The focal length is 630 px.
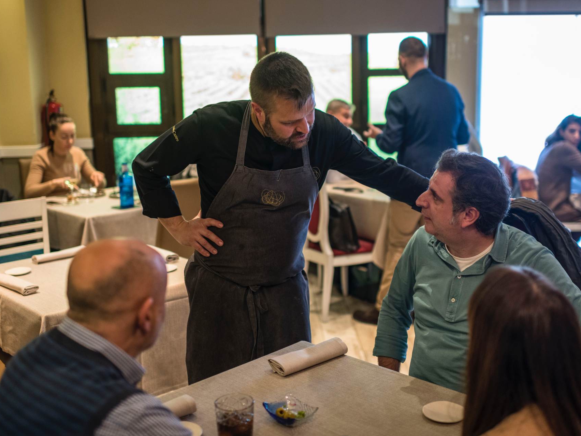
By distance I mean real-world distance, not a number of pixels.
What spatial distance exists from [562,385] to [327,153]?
3.80ft

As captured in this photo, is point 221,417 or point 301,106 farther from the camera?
point 301,106

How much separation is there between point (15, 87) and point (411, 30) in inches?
137

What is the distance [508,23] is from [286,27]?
2.07m

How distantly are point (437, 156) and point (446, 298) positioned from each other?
7.82 ft

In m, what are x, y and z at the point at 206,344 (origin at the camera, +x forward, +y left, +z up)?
(2.00, 0.27, -0.41)

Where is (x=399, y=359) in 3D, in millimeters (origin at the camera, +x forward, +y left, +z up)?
(1962, -338, -440)

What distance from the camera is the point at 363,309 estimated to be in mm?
4474

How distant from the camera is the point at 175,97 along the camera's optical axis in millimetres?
5875

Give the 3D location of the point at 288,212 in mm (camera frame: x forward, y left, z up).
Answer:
(1947, 8, 17)

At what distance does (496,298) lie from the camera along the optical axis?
1056 millimetres

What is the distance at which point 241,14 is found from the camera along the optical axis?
566cm

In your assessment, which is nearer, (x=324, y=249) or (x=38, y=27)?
(x=324, y=249)

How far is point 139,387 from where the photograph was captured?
8.55 feet

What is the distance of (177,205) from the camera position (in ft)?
6.76

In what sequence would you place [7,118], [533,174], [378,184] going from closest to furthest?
[378,184] < [533,174] < [7,118]

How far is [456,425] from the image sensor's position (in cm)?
137

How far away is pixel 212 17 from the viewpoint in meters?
5.66

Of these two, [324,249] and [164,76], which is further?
[164,76]

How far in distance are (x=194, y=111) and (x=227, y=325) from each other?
2.24 feet

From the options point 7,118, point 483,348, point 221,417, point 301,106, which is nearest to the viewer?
point 483,348

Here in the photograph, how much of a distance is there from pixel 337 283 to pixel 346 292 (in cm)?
24

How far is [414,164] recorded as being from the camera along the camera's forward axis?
4064 mm
